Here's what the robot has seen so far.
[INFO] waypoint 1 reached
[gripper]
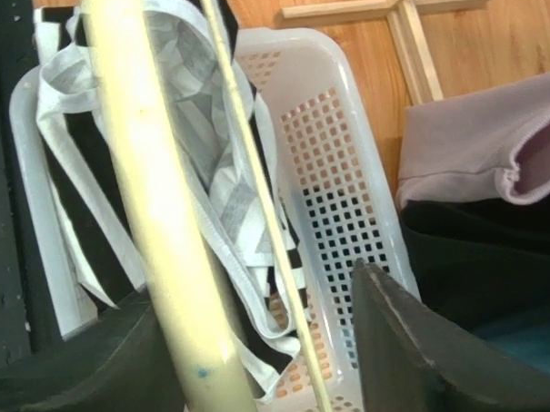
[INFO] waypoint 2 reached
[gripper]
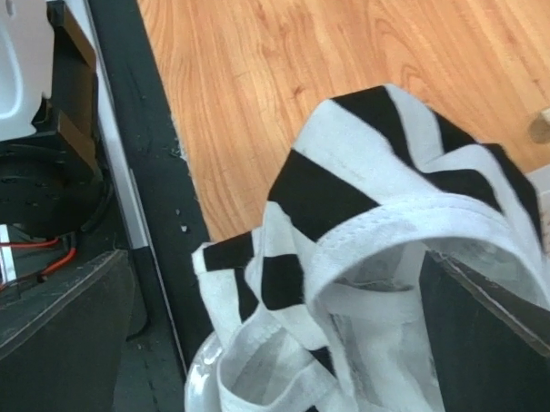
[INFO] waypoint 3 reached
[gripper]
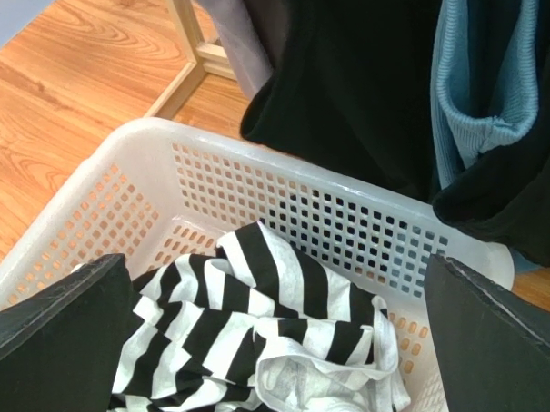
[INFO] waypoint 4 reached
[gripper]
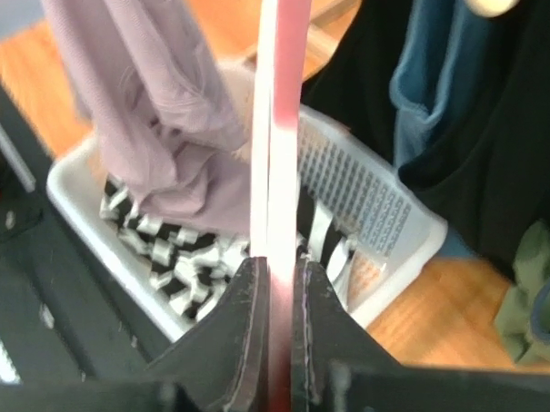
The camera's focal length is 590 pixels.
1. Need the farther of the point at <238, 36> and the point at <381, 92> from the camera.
The farther one is the point at <238, 36>.
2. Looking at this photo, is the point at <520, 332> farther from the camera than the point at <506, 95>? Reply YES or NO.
YES
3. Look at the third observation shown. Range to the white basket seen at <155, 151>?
Its depth is about 522 millimetres.
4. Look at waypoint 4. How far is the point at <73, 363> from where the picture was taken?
I'd say 607 millimetres.
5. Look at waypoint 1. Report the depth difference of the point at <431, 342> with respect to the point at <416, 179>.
I'd say -386 millimetres.
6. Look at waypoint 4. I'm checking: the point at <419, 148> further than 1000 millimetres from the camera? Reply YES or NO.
NO
